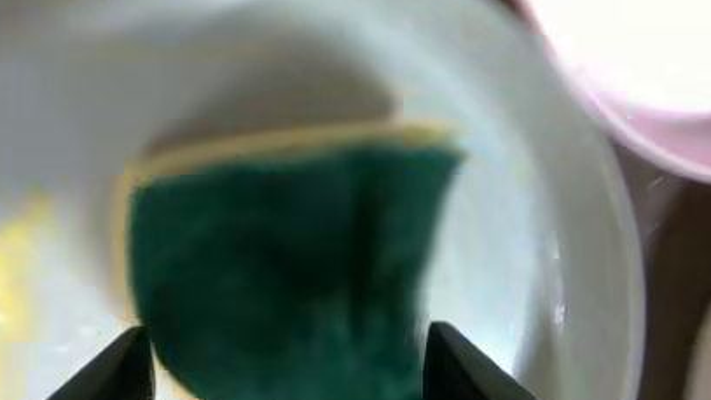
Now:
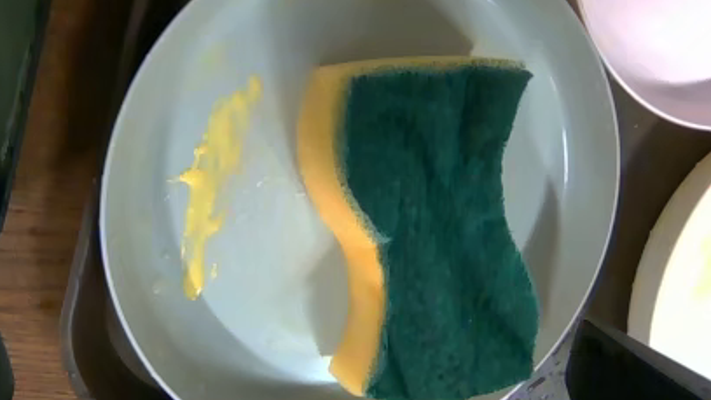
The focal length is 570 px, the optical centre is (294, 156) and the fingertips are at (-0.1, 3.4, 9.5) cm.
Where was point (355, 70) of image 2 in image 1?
[153, 174]
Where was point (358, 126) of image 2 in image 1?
[157, 273]
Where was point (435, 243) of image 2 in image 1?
out of view
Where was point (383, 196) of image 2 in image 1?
[226, 378]
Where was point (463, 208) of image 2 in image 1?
[374, 369]
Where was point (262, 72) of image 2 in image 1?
[53, 178]
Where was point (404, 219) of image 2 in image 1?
out of view
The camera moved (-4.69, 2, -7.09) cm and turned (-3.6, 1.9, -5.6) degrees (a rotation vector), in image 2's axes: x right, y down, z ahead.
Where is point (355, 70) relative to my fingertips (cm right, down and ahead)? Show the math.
Match in image 1: (153, 174)
Lens distortion: small
Without the rotation = (153, 174) rotated by (3.6, -1.9, 5.6) degrees = (133, 123)
Parallax in x = 133 - 355 = -222 px
Pixels from centre = 133 - 294 = -161 px
Depth = (focal length * move right - pixels from centre * move ahead) / parallax = (570 * (-4.69) - (-161) * (-7.09)) / (-222) = (-2673.3 - 1141.49) / (-222) = -3814.79 / (-222) = 17.2 cm
Right of the camera = (x - centre x) * depth / focal length = (355 - 294) * 17.2 / 570 = 1.8 cm
Down from the camera = (y - centre y) * depth / focal length = (70 - 156) * 17.2 / 570 = -2.6 cm
From the fingertips = (right, down, depth) - fingertips = (1.8, -2.6, 17.2) - (-0.1, 3.4, 9.5) = (1.9, -6.0, 7.7) cm
Between the fingers? no
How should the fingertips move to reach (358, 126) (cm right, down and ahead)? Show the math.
Match in image 1: (157, 273)
Lens distortion: small
Without the rotation = (157, 273) rotated by (3.6, -1.9, 5.6) degrees = (129, 222)
Parallax in x = 129 - 358 = -229 px
Pixels from centre = 129 - 294 = -165 px
Depth = (focal length * move right - pixels from centre * move ahead) / parallax = (570 * (-4.69) - (-165) * (-7.09)) / (-229) = (-2673.3 - 1169.85) / (-229) = -3843.15 / (-229) = 16.8 cm
Right of the camera = (x - centre x) * depth / focal length = (358 - 294) * 16.8 / 570 = 1.9 cm
Down from the camera = (y - centre y) * depth / focal length = (126 - 156) * 16.8 / 570 = -0.9 cm
From the fingertips = (right, down, depth) - fingertips = (1.9, -0.9, 16.8) - (-0.1, 3.4, 9.5) = (2.0, -4.3, 7.3) cm
Between the fingers? no
